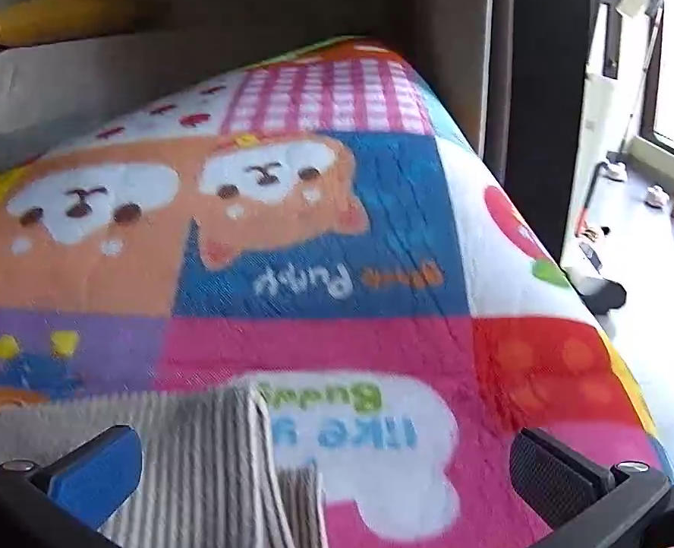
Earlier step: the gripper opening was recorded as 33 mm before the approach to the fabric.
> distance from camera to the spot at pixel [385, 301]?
0.360 meters
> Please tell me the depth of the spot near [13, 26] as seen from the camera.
1.097 meters
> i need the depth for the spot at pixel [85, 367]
0.317 meters
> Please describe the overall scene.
A surface covered with a colourful patchwork-style cartoon fabric fills most of the view, with printed animal faces and lettering that appears upside down. A grey striped cloth lies on it near the gripper. To the right, a dark vertical panel stands beside a brightly lit floor area with a few objects on it.
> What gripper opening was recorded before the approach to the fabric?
The recorded gripper opening was 33 mm.
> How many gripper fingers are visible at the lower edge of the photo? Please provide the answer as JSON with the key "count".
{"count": 2}
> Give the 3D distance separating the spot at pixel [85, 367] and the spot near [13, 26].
1.184 meters
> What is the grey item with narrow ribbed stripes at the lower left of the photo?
It is a piece of striped, ribbed fabric that appears to be folded.
